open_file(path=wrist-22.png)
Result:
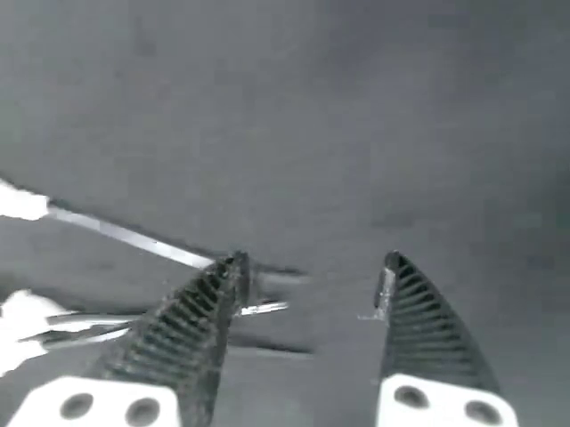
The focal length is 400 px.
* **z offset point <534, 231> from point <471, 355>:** 10.5 cm
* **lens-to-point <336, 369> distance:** 24.1 cm
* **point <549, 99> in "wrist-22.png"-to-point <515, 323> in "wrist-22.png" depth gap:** 5.5 cm
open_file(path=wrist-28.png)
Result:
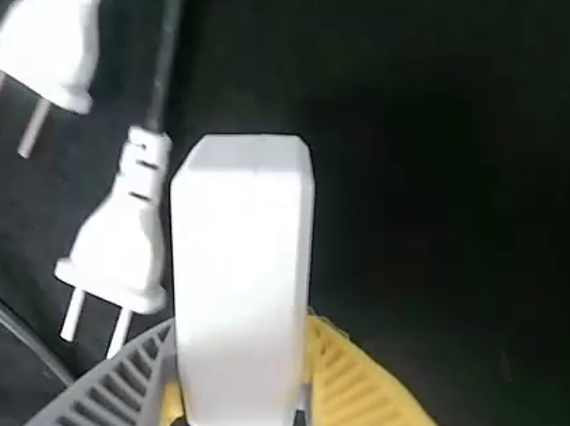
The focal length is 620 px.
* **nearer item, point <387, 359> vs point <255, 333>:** point <255, 333>
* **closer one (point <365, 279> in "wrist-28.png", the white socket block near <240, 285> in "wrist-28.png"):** the white socket block near <240, 285> in "wrist-28.png"
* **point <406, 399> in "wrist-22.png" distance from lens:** 7.5 cm
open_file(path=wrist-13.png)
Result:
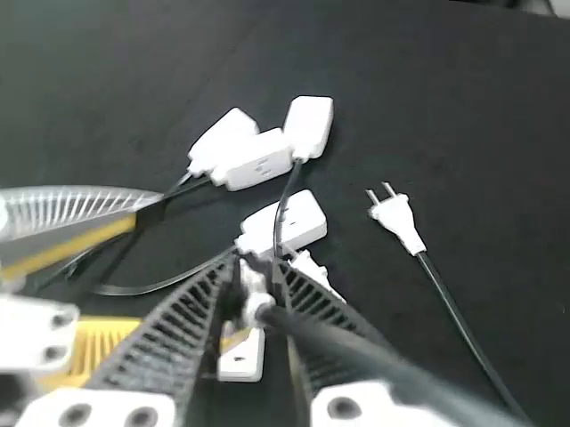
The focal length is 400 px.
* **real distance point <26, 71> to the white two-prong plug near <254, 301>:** 44.7 cm
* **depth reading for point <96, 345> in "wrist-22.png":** 24.6 cm
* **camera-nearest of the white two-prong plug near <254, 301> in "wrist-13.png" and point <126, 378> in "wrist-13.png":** point <126, 378> in "wrist-13.png"
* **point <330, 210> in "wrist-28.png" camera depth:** 13.9 cm
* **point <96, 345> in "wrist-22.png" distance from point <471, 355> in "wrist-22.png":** 22.7 cm
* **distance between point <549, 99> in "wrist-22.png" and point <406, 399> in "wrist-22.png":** 14.4 cm
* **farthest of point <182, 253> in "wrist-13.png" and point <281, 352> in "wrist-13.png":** point <182, 253> in "wrist-13.png"
